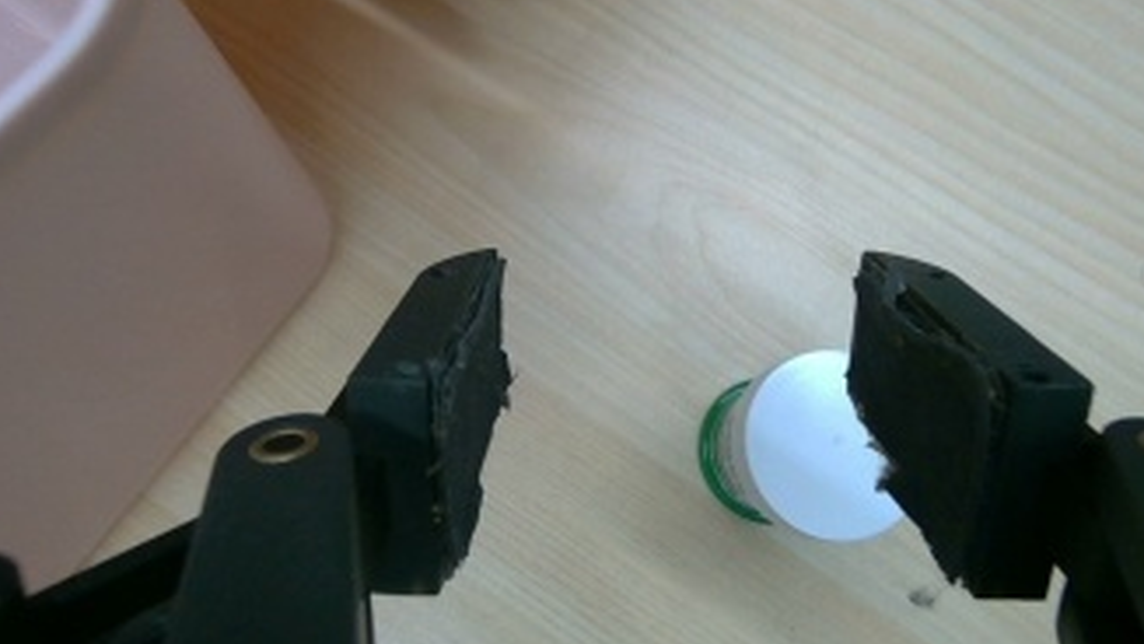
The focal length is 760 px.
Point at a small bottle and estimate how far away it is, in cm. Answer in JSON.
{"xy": [788, 460], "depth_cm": 15.7}
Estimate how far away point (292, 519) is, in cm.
5.8
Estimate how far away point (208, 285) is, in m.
0.158
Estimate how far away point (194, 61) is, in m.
0.122
